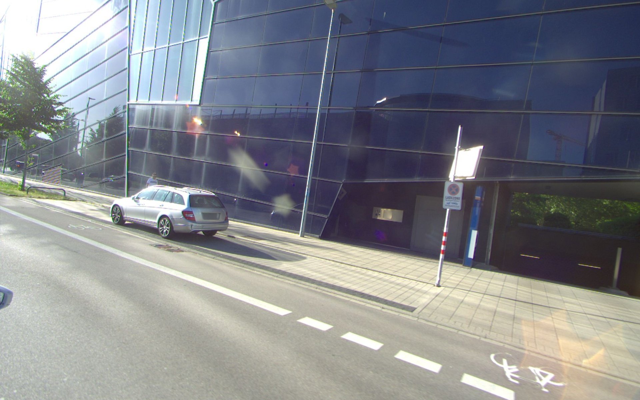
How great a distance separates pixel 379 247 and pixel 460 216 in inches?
124

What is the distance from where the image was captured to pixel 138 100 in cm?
2003

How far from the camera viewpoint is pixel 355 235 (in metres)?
14.1

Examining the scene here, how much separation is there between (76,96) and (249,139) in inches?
737

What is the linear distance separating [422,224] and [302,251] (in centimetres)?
545

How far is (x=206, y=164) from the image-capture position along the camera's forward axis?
16.4 m

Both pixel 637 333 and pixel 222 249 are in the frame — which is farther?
pixel 222 249

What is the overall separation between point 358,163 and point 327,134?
1.78 meters

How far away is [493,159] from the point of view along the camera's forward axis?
31.9 ft

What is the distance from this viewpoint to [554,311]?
6464 millimetres

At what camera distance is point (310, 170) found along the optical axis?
12.7 m

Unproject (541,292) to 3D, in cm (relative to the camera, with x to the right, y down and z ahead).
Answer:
(525, 191, 784)

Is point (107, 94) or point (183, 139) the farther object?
point (107, 94)

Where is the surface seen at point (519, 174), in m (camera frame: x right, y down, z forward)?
(5.65, -0.93, 9.37)

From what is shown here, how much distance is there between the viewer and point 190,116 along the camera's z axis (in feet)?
57.1

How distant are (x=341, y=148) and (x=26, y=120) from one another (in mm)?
16910

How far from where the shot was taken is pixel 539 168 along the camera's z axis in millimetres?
9133

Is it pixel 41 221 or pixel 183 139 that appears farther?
pixel 183 139

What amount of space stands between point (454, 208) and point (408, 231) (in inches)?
221

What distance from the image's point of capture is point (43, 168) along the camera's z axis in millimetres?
27150

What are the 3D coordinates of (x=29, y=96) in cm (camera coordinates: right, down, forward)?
(-1530, -570, 1725)

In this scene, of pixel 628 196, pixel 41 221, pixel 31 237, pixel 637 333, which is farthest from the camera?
pixel 628 196

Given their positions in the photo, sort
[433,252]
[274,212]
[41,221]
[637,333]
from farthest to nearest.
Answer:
1. [274,212]
2. [433,252]
3. [41,221]
4. [637,333]
